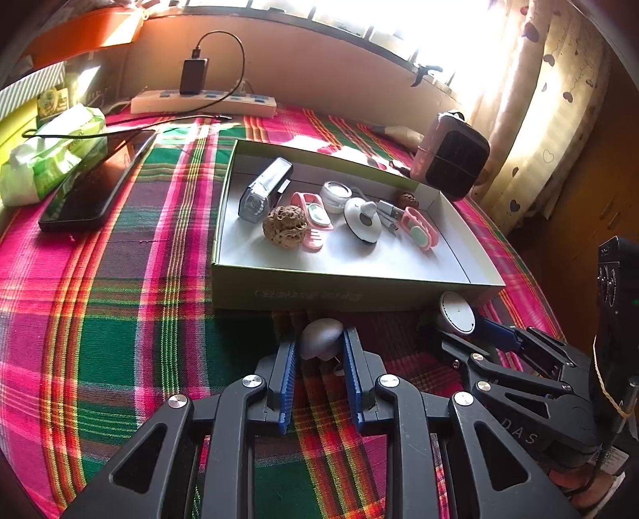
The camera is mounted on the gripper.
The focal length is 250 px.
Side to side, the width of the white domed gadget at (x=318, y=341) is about 2 centimetres.
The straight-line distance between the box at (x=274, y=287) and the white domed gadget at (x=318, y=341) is 3 centimetres.
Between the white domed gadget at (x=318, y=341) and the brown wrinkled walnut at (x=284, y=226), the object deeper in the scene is the brown wrinkled walnut.
